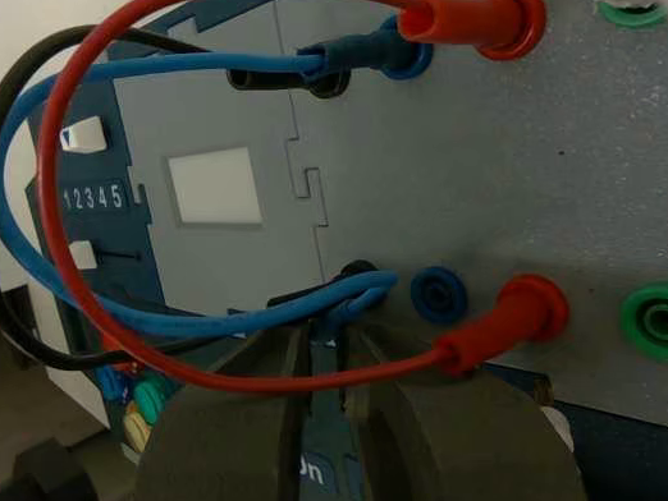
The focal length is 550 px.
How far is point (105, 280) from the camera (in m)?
0.273
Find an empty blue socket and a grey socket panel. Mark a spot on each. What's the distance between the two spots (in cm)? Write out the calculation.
Empty blue socket: pixel (439, 294), depth ≈ 12.7 cm
Grey socket panel: pixel (575, 156), depth ≈ 9.9 cm
Difference in the image plane ≈ 3.4 cm
Depth difference = 12.7 - 9.9 = 2.8 cm
Straight-line distance = √(difference in the image plane² + depth difference²) = √(3.4² + 2.8²) = 4.4 cm
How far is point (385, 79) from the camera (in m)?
0.125
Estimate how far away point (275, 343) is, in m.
0.106
